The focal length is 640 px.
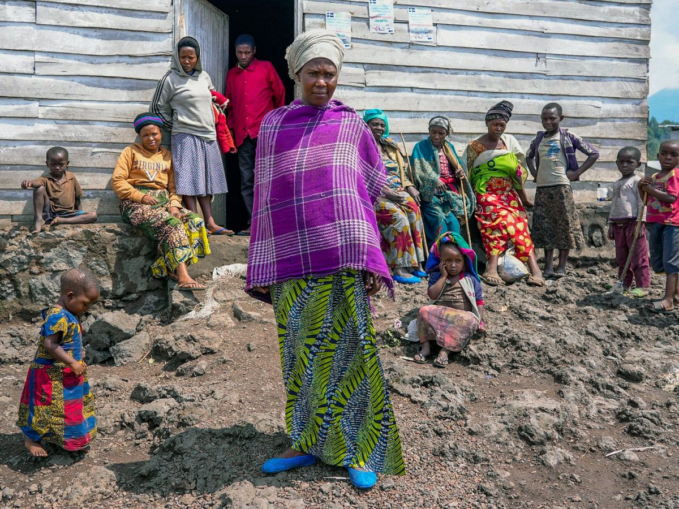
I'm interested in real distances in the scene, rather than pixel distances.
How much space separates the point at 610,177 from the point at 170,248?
479 cm

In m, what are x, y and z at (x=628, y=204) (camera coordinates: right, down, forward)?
(2.60, -0.45, 5.78)

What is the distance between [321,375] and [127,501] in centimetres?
106

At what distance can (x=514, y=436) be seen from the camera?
137 inches

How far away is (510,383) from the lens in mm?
4149

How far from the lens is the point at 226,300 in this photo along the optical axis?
5.17 m

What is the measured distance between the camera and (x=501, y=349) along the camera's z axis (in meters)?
4.49

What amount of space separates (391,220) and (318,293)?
3.05 metres

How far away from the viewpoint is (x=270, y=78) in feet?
21.2

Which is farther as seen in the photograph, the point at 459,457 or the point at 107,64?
the point at 107,64

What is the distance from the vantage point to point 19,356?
4928mm

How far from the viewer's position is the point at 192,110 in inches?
223

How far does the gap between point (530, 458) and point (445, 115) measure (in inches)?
163

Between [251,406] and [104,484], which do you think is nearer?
[104,484]

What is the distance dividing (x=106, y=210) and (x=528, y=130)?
4.34 m

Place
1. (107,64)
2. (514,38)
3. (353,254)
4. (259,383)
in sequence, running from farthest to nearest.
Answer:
(514,38) > (107,64) > (259,383) > (353,254)

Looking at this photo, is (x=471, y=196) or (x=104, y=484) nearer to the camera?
(x=104, y=484)

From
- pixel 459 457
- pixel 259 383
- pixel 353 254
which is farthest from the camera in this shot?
pixel 259 383

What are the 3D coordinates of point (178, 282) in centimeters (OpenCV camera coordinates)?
(-133, 23, 529)

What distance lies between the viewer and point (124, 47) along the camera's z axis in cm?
569

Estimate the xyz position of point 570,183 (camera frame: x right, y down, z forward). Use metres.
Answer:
(2.41, -0.74, 6.70)

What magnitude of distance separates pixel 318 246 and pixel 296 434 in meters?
0.88

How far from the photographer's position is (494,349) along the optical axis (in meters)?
4.46
